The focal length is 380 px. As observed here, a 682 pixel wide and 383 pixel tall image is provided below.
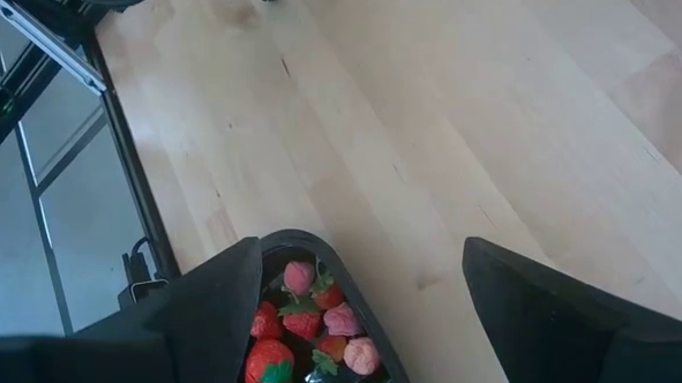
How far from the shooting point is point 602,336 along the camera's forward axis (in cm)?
5.8

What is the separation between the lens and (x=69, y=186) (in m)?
1.782

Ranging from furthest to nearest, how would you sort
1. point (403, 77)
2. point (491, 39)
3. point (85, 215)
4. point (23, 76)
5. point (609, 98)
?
point (85, 215) → point (23, 76) → point (403, 77) → point (491, 39) → point (609, 98)

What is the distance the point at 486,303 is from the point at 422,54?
273mm

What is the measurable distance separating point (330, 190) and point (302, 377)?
16.8 centimetres

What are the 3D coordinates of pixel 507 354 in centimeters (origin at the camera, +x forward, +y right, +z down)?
(8.5, 3.8, 3.7)

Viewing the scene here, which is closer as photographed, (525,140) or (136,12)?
(525,140)

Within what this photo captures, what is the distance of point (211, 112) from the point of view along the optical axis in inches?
16.63

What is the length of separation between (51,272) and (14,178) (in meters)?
0.699

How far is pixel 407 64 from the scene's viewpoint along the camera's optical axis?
32.7cm

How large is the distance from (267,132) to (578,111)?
0.273 metres

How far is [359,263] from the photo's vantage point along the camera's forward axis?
1.071 ft

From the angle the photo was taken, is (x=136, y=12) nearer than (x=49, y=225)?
Yes

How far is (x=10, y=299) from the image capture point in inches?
79.25

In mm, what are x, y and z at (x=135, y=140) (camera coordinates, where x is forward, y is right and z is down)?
(479, -267, -67)

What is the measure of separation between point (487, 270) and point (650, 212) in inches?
8.89

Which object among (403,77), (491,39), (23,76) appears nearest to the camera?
(491,39)

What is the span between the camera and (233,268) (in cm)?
8.3

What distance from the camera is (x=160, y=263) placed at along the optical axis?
425 millimetres

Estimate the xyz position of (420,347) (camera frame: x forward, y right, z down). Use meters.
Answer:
(0.297, 0.064, 0.125)

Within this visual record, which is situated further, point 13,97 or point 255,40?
point 13,97

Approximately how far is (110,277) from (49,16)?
141.0cm

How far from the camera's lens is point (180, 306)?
0.065 m
